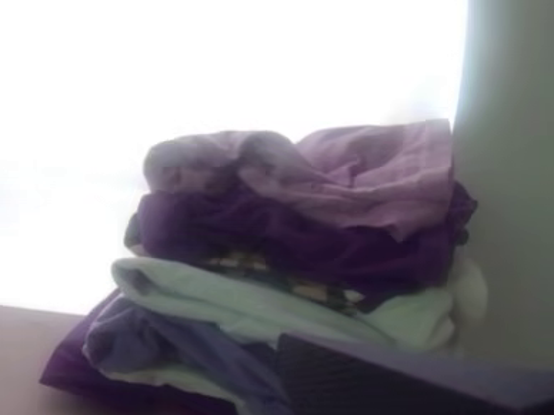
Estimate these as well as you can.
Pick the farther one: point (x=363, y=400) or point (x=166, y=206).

That's point (x=166, y=206).

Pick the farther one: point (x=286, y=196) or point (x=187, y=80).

That's point (x=187, y=80).

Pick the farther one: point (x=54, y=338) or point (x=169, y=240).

That's point (x=54, y=338).

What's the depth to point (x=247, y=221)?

It's about 34.1 centimetres away.

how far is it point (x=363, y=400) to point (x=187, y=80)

Around 65.0 centimetres.

